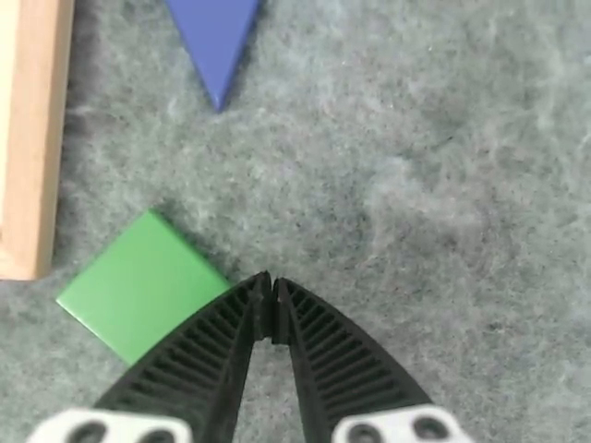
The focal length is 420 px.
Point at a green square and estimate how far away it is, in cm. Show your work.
Location: (139, 295)
Endpoints: (95, 335), (189, 246)
Size in the image = sqrt((189 - 95)**2 + (335 - 246)**2) = 129 px
Physical size ~ 3.4 cm
Depth = focal length * physical size / size in the image = 420 * 3.4 / 129 = 11.1 cm
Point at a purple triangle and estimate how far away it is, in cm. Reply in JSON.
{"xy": [217, 38], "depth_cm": 11.6}
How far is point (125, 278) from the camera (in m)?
0.113
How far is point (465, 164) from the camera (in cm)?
13.4
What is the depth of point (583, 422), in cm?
14.4
